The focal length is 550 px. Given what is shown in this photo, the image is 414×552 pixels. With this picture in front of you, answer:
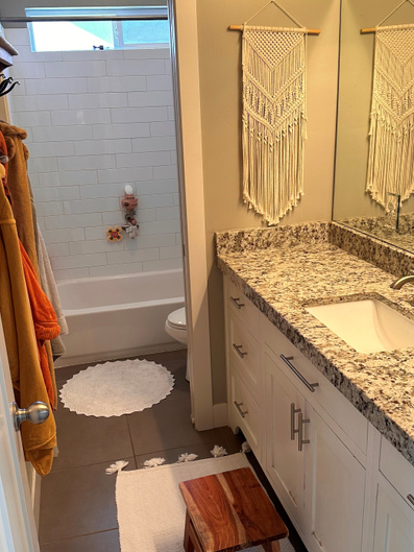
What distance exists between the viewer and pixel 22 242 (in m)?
1.78

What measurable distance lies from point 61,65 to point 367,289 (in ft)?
9.54

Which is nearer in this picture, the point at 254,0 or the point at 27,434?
the point at 27,434

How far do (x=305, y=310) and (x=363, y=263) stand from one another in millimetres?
668

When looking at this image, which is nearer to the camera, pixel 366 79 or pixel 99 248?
pixel 366 79

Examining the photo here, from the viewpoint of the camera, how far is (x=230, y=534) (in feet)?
5.70

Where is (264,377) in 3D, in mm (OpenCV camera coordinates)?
(227, 400, 2155)

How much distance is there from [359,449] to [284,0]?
6.23 feet

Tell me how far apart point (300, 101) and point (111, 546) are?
2.05 meters

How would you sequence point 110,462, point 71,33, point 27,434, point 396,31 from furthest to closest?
1. point 71,33
2. point 110,462
3. point 396,31
4. point 27,434

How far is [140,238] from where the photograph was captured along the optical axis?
4.30m

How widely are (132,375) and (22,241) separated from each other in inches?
71.0

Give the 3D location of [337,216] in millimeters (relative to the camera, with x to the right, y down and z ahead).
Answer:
(636, -289, 2682)

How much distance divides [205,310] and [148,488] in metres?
0.86

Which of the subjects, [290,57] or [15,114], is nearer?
[290,57]

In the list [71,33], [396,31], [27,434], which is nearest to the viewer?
[27,434]

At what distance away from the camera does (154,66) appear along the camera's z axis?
407 cm

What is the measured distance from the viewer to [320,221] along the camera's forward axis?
271 centimetres

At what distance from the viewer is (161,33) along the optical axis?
4.09 m

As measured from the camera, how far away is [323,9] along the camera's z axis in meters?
2.44

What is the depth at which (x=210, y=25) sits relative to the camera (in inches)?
91.8

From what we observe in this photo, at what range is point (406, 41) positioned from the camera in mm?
2136

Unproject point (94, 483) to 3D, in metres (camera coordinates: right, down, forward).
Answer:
(-0.51, 0.94, 2.45)
